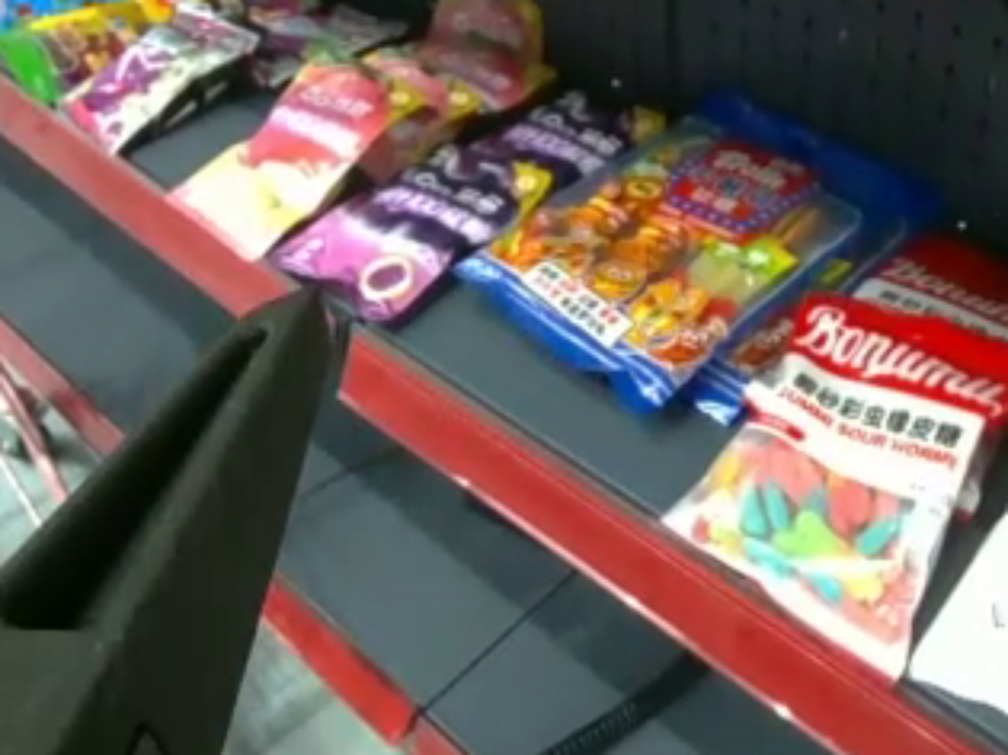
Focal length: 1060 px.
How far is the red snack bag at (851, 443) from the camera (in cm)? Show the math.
True size ≈ 11.3 cm
Edge pixels: (755, 383), (952, 508)
Apparent size = √((952 - 755)² + (508 - 383)²) = 233 px
Depth = focal length × true size / apparent size = 1060 × 11.3 / 233 = 51.4 cm
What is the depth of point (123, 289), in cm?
130.1
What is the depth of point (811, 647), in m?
0.462
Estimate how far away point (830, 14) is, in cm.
64.4
